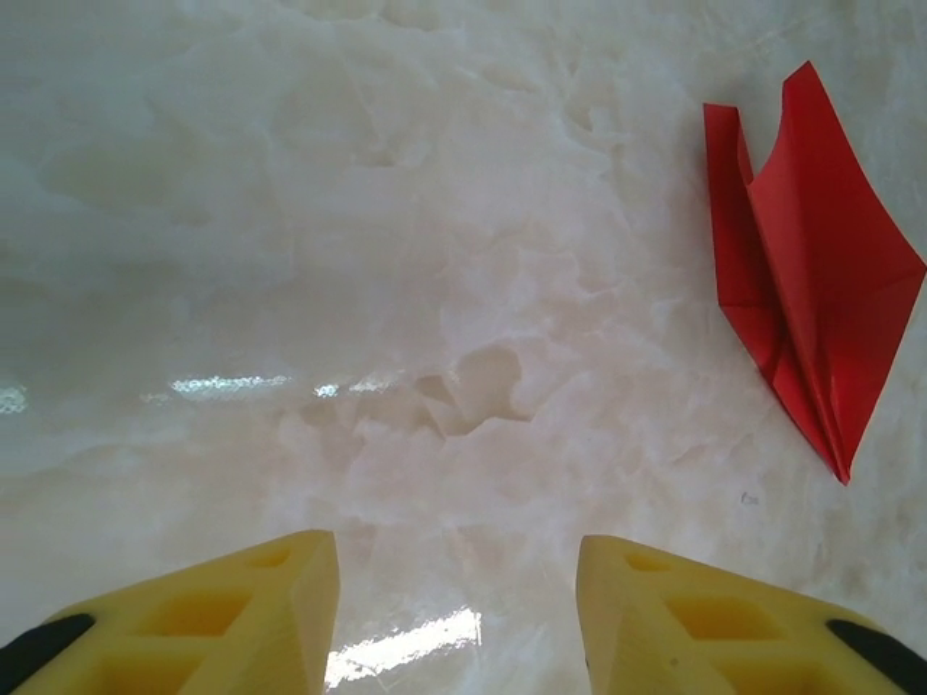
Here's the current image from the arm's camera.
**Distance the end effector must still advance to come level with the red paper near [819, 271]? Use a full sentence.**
Ignoring sideways offset, the red paper is ahead of the fingertips along the approach axis by 19.1 cm.

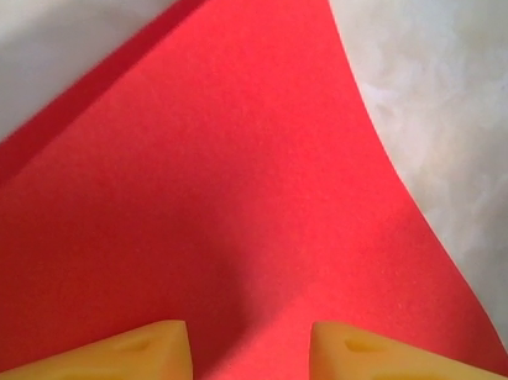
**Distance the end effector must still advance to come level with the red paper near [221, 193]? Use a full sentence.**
Ignoring sideways offset, the red paper is ahead of the fingertips along the approach axis by 1.6 cm.

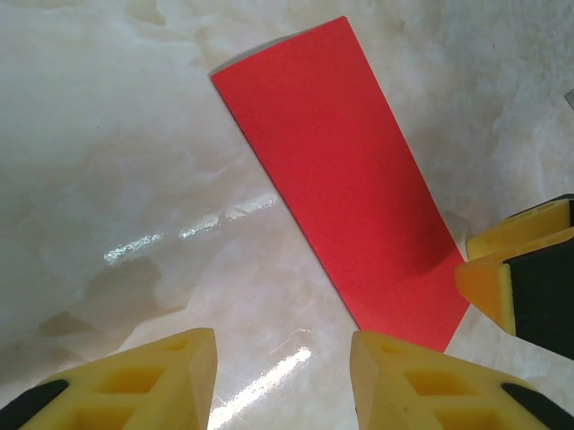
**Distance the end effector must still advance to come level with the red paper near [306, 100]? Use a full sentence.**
Ignoring sideways offset, the red paper is ahead of the fingertips along the approach axis by 11.0 cm.

